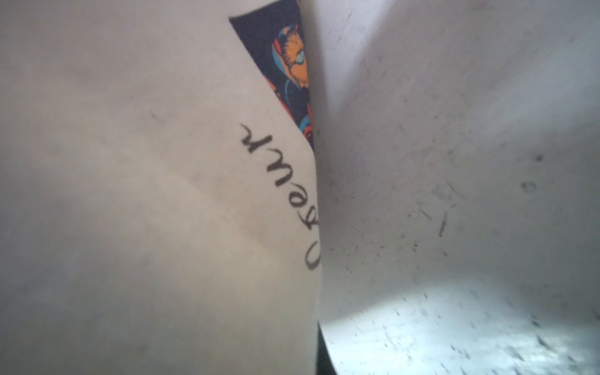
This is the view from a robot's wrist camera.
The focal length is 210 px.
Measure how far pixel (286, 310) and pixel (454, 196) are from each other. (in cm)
Around 8.1 cm.
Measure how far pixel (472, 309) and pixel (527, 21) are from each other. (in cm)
Around 10.2 cm.
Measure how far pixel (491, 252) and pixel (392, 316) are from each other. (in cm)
Around 6.6 cm.
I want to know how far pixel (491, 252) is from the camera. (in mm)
Around 83 mm.
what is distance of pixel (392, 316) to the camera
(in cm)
Around 12.4 cm.
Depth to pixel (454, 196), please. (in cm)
Around 8.9 cm.
